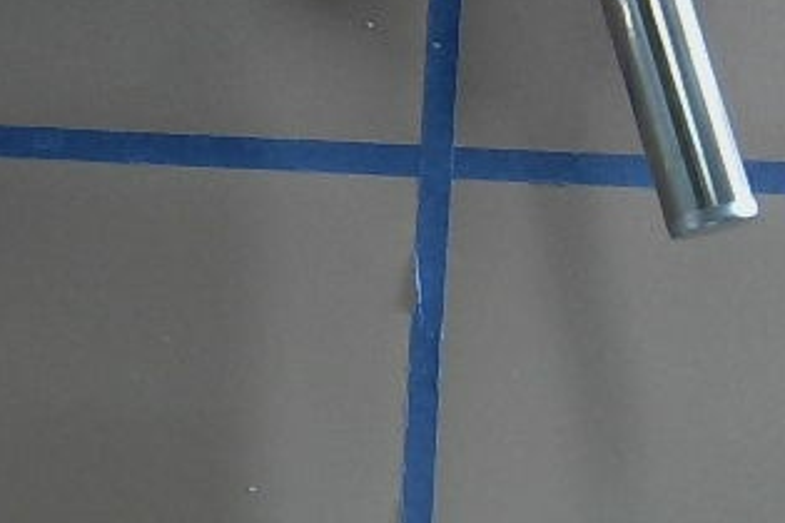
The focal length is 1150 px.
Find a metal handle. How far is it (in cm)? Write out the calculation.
Pixel: (701, 178)
Endpoints: (614, 34), (693, 10)
Size in the image = sqrt((693 - 614)**2 + (34 - 10)**2) = 83 px
Real size ~ 1.7 cm
Depth = focal length * real size / size in the image = 1150 * 1.7 / 83 = 23.6 cm
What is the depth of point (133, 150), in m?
0.36
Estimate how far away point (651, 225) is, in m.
0.35
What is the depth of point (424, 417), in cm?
35.4
